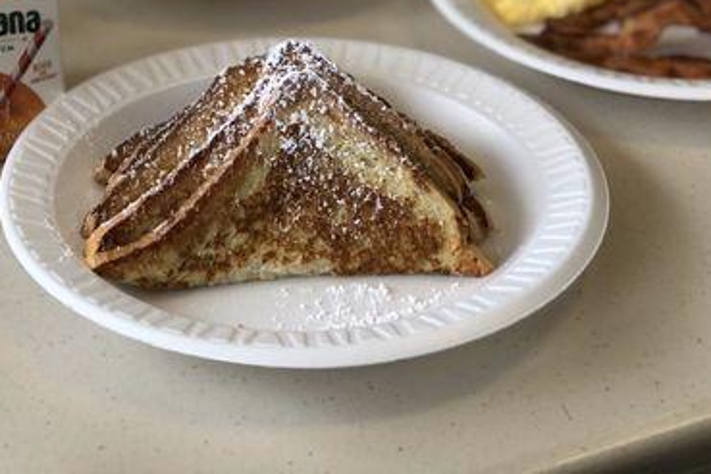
viewer distance to the point at (374,160) (m) = 0.762
the white plate at pixel (316,307) depth (m) = 0.750
the point at (590,230) distance from viewpoint (m) = 0.757
depth reading for the point at (147,210) (m) = 0.757
the point at (118,143) z distance from camera (m) = 0.827
straight-line distance the white plate at pixel (316,307) to the point at (147,210) (m) = 0.072
distance from the point at (374,160) to the point at (590,230) (m) = 0.083
